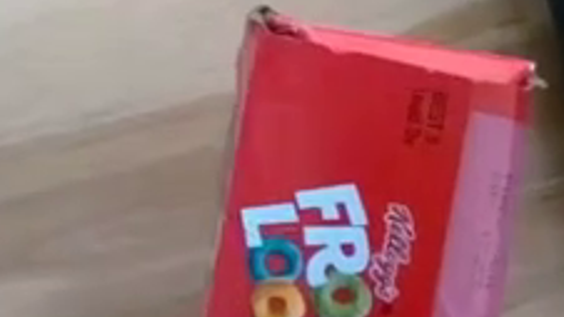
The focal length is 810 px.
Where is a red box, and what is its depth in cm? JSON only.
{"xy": [358, 283], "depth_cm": 10.7}
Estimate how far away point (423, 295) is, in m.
0.11
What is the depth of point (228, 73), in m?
0.23
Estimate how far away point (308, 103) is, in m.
0.11
